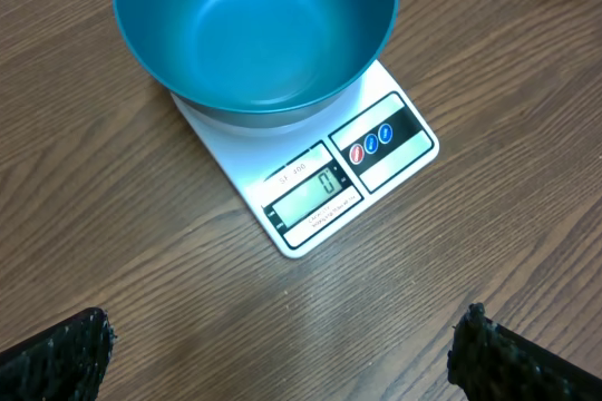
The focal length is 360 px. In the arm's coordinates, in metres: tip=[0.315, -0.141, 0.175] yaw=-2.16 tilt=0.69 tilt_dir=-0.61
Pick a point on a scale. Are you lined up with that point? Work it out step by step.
Scale: at (312, 168)
Going straight down, the gripper lands at: (282, 302)
Error right in the image: about 0.020 m
Error up in the image: about 0.098 m
Image right, in the arm's axes = (cos(yaw), sin(yaw)) = (cos(-2.16), sin(-2.16)) = (-0.556, -0.831)
Image up, in the arm's axes = (-sin(yaw), cos(yaw)) = (0.831, -0.556)
Move = error right * image right + error up * image up = 0.020 * (-0.556, -0.831) + 0.098 * (0.831, -0.556) = (0.070, -0.071) m
Goal = tip + move = (0.315, -0.141) + (0.070, -0.071) = (0.385, -0.212) m
Distance to move = sqrt(0.070^2 + (-0.071)^2) = 0.100 m
Lined up (within 0.02 m)? 0.100 >= 0.02, so no
